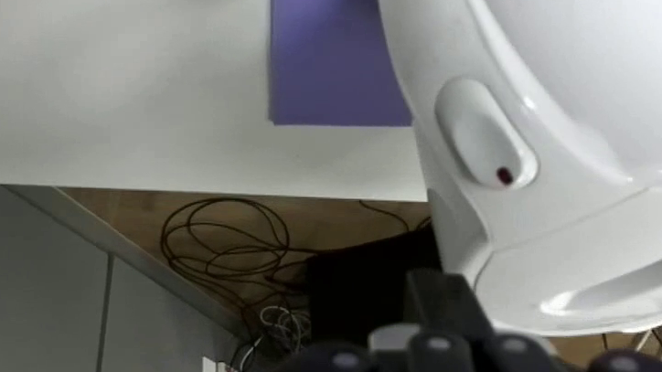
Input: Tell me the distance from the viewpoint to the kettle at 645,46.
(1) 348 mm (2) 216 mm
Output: (2)
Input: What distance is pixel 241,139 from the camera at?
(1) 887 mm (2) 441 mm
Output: (2)
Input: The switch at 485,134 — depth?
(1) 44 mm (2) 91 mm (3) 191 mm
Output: (3)
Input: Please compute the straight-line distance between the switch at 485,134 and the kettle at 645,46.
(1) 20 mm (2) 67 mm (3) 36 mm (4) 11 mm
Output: (2)
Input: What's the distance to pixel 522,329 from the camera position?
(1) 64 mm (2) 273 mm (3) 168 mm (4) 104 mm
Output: (2)
